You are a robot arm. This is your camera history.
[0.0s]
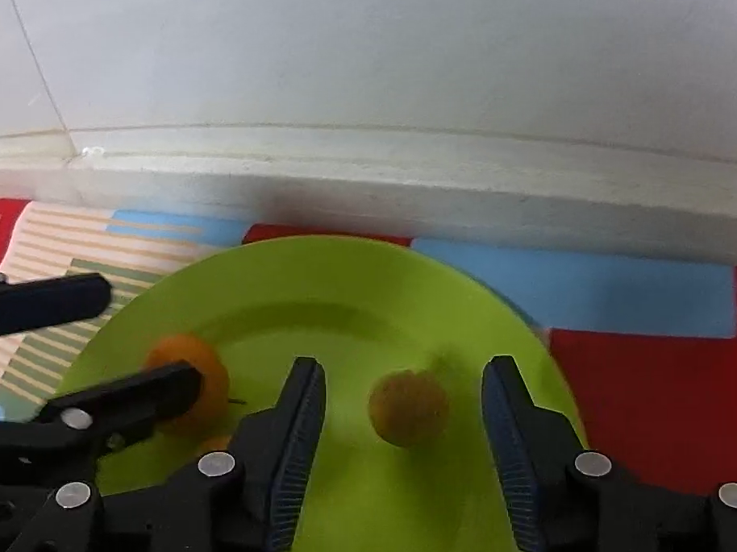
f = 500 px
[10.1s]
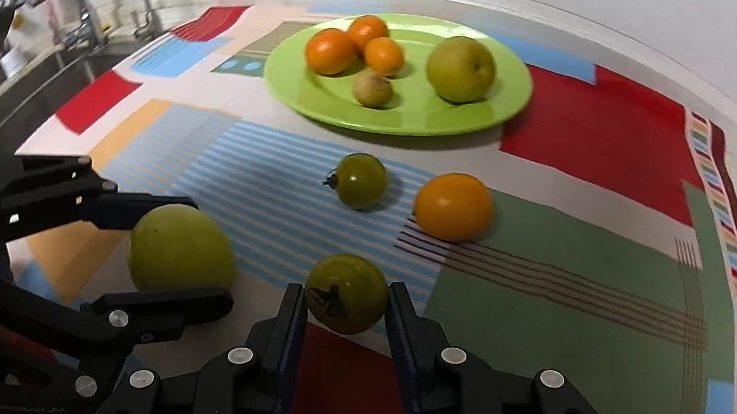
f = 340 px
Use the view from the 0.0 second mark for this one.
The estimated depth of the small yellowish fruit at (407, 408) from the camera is 16.0 cm.
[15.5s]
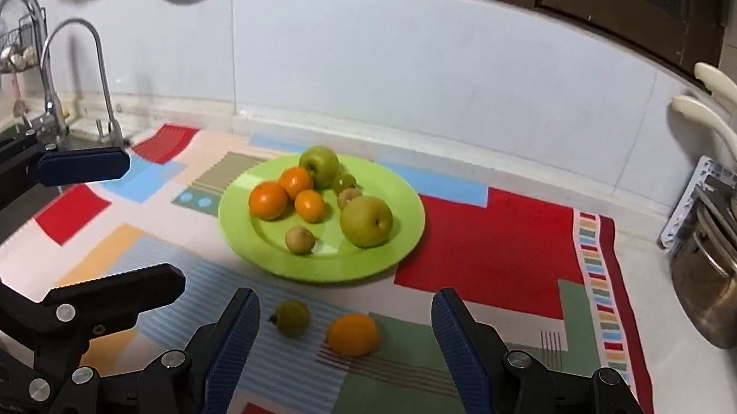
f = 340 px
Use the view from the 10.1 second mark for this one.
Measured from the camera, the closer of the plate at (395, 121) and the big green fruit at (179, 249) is the big green fruit.
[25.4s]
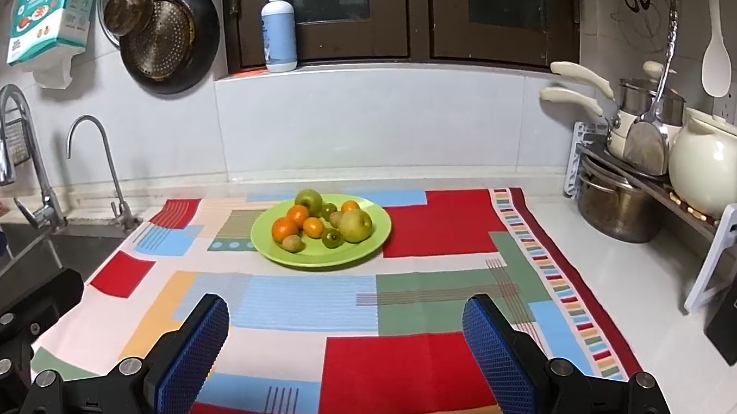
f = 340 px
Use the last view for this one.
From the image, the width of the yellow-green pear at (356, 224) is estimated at 4.7 cm.
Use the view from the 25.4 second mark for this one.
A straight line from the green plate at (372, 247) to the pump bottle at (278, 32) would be 40.2 cm long.
